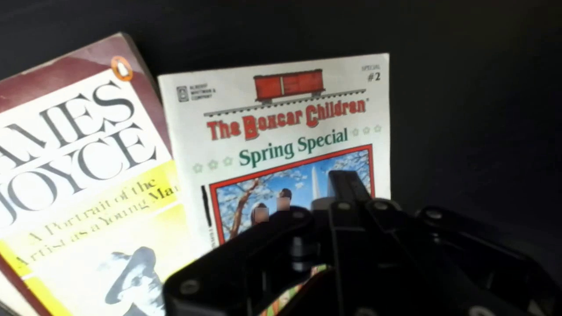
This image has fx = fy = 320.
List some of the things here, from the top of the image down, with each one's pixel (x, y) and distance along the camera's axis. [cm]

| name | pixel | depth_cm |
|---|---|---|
| yellow white paperback book | [249, 144] | 17.7 |
| yellow white paperback book | [93, 222] | 16.8 |

